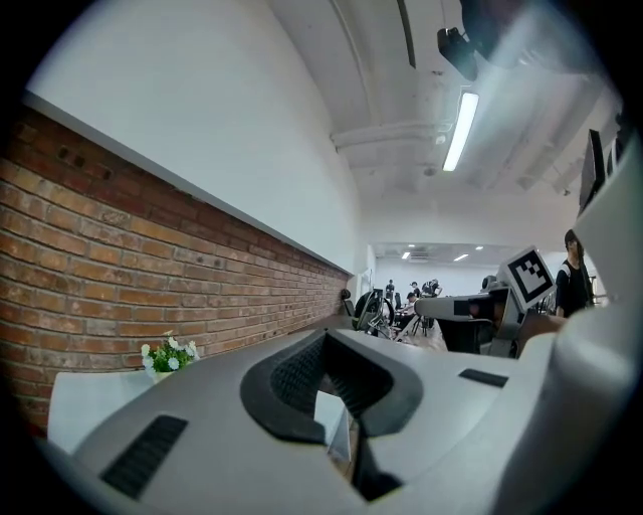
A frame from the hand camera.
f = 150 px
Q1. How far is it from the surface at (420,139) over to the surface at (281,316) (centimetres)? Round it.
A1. That's roughly 217 cm.

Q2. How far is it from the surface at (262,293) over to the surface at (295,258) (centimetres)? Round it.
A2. That's roughly 42 cm.

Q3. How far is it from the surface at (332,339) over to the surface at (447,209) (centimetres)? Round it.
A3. That's roughly 349 cm.

